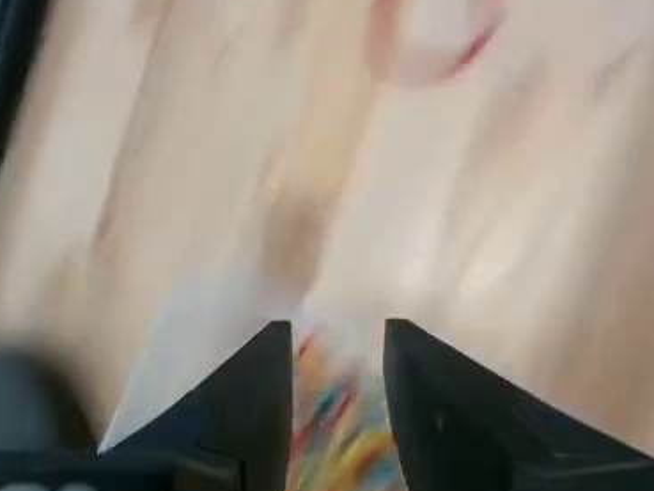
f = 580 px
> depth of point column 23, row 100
Maybe 33.3 cm.
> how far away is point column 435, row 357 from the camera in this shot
Approximately 8.8 cm.
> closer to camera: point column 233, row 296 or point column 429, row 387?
Point column 429, row 387 is nearer the lens.
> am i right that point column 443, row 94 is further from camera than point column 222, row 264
no
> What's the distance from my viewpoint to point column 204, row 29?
I'd say 27.6 cm.
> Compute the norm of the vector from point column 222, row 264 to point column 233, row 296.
Just about 1.6 cm.
